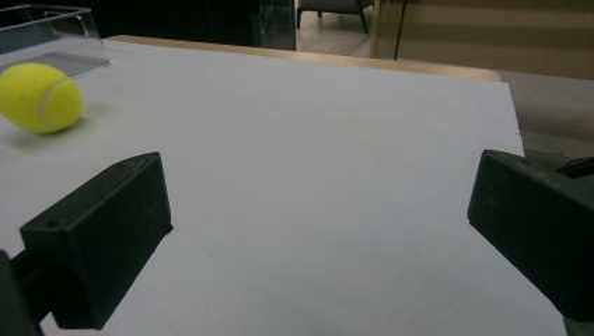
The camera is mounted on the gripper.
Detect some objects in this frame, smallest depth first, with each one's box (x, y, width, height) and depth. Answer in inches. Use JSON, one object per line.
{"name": "yellow tennis ball", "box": [0, 63, 83, 70], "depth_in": 10.8}
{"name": "clear plastic container", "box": [0, 4, 109, 72], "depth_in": 16.0}

